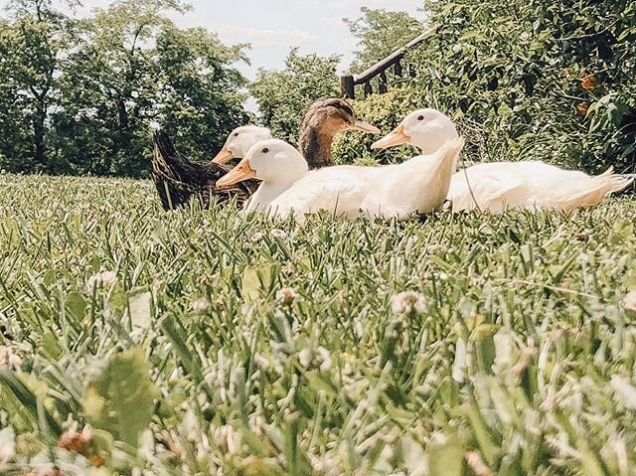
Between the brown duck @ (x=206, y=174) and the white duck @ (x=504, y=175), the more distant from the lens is the brown duck.
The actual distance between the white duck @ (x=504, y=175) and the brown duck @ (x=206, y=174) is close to 0.70 m.
